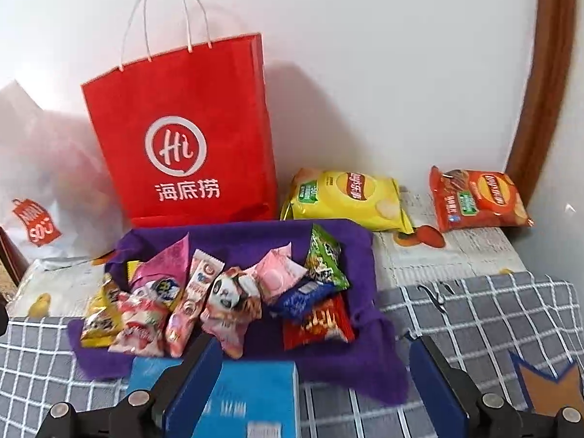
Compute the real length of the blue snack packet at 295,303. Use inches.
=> 2.2 inches
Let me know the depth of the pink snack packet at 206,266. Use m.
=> 0.331 metres
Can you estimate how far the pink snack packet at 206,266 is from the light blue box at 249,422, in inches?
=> 7.5 inches
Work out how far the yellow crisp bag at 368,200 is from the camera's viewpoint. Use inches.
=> 16.8 inches
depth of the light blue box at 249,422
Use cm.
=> 19.9 centimetres
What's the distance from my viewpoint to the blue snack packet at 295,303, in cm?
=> 29.8 centimetres
